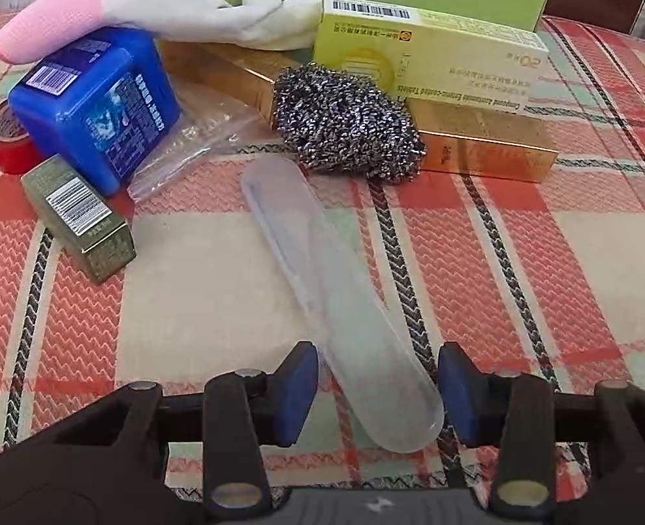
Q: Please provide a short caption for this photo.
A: Gripper reaching toward a tabletop of household items
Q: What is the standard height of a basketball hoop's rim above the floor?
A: Ten feet, or about 3.05 metres
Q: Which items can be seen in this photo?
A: The photo shows a translucent elongated plastic object, a metal scourer, a blue container, several boxes, a clear plastic bag, a red round object, a white and pink fabric item and a black gripper on a checked tablecloth.
Q: Tell me the distance from the camera to the spot at 180,447. Give it in mm. Just the number.
A: 143
Q: How far into the scene is the scourer at 348,132, counting from the camera (mm)? Just the number.
A: 198
Q: Could you check if the spot at 325,493 is closer to the camera than 110 mm? (yes/no)
A: yes
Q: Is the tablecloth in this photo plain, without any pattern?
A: No, the tablecloth is patterned with checks and stripes.
Q: depth from camera for the yellow carton at 437,60
Give it in mm. Just the number.
A: 218
